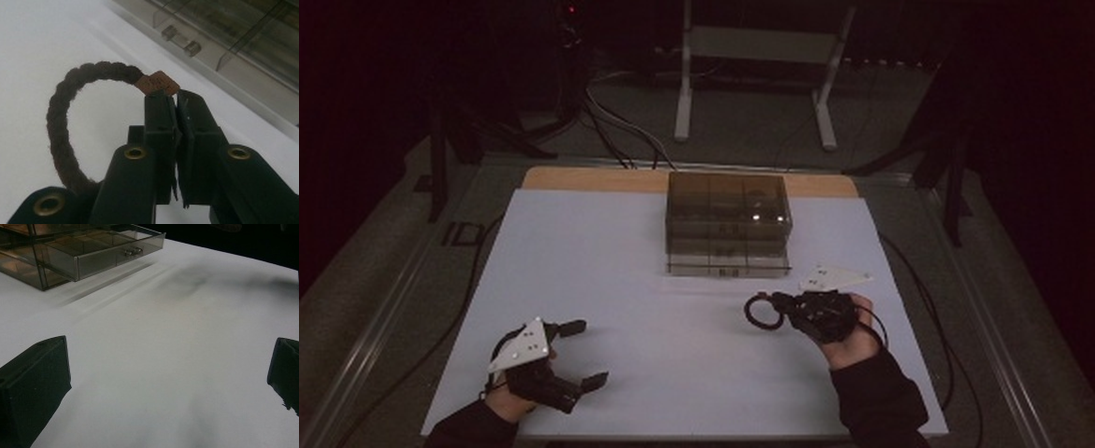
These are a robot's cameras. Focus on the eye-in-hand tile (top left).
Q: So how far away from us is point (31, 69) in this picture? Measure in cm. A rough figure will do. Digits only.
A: 25
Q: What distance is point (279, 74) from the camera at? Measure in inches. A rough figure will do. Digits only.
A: 10
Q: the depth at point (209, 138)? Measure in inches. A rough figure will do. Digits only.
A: 3
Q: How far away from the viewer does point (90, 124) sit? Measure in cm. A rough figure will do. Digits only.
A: 23
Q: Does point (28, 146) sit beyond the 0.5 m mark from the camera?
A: Nope
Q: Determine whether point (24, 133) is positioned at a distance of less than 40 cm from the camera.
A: Yep
